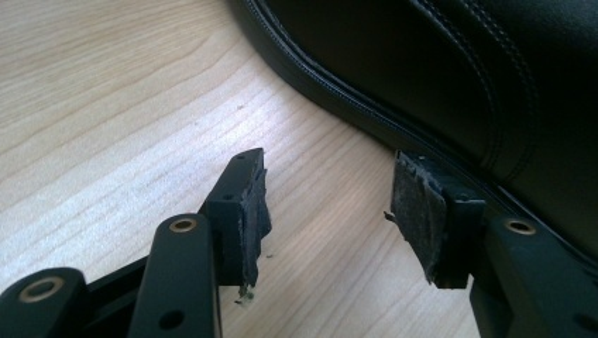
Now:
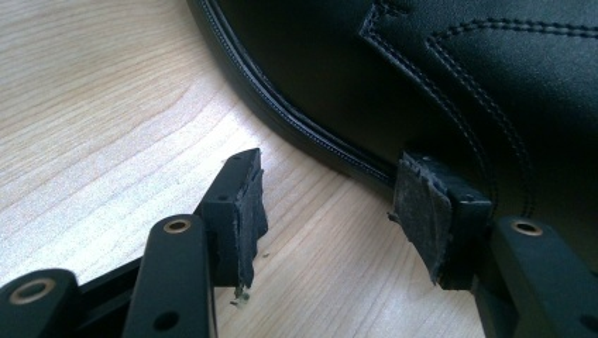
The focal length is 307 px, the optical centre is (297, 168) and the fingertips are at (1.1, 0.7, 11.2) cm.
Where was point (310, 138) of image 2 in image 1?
[323, 88]
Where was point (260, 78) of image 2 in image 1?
[276, 27]
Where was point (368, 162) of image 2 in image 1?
[384, 113]
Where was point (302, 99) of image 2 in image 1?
[318, 46]
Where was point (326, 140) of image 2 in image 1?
[338, 89]
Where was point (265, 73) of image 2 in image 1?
[282, 22]
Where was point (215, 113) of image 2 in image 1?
[231, 63]
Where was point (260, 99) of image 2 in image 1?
[276, 49]
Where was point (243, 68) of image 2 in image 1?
[261, 17]
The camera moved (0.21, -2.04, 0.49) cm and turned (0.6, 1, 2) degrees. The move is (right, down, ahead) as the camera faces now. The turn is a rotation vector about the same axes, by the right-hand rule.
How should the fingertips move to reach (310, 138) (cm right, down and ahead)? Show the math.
Match in image 1: (323, 88)
Lens distortion: small
Corrected for the turn = (323, 88) rotated by (-0.6, -1, -2) degrees = (315, 91)
Parallax in y = 91 - 138 = -47 px
Pixels from centre = 91 - 168 = -77 px
Depth = (focal length * move down - pixels from centre * move ahead) / parallax = (307 * (-2.04) - (-77) * 0.49) / (-47) = (-626.28 - (-37.73)) / (-47) = -588.55 / (-47) = 12.5 cm
Right of the camera = (x - centre x) * depth / focal length = (310 - 297) * 12.5 / 307 = 0.5 cm
Down from the camera = (y - centre y) * depth / focal length = (138 - 168) * 12.5 / 307 = -1.2 cm
Offset = (right, down, depth) - fingertips = (0.5, -1.2, 12.5) - (1.1, 0.7, 11.2) = (-0.6, -1.9, 1.3) cm
Would the fingertips close on that exact spot? no
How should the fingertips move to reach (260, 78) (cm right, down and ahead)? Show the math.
Match in image 1: (276, 27)
Lens distortion: small
Corrected for the turn = (276, 27) rotated by (-0.6, -1, -2) degrees = (266, 32)
Parallax in y = 32 - 78 = -46 px
Pixels from centre = 32 - 168 = -136 px
Depth = (focal length * move down - pixels from centre * move ahead) / parallax = (307 * (-2.04) - (-136) * 0.49) / (-46) = (-626.28 - (-66.64)) / (-46) = -559.64 / (-46) = 12.2 cm
Right of the camera = (x - centre x) * depth / focal length = (260 - 297) * 12.2 / 307 = -1.5 cm
Down from the camera = (y - centre y) * depth / focal length = (78 - 168) * 12.2 / 307 = -3.6 cm
Offset = (right, down, depth) - fingertips = (-1.5, -3.6, 12.2) - (1.1, 0.7, 11.2) = (-2.6, -4.3, 1.0) cm
Would the fingertips close on that exact spot? no
